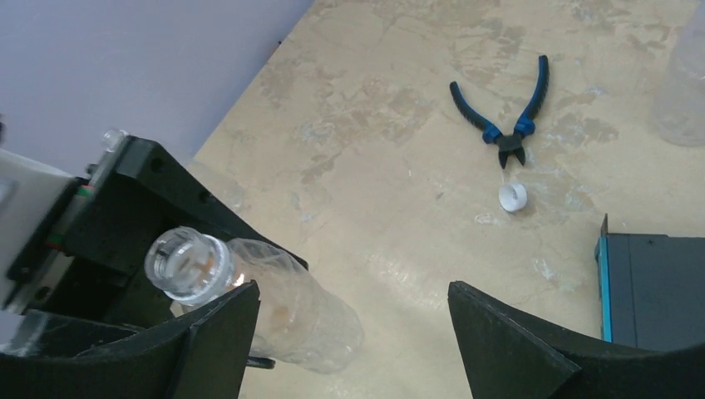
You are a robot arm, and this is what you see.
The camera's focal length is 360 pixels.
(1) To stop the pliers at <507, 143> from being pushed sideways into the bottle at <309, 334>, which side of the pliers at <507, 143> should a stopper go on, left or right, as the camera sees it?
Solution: Left.
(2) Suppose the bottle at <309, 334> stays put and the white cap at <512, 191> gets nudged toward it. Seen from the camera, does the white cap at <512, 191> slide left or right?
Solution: Left.
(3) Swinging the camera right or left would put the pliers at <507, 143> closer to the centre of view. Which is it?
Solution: Right.
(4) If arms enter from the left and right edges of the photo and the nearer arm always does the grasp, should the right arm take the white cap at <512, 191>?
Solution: Yes.
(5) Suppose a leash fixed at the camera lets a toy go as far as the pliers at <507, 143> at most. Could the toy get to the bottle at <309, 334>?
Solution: Yes.
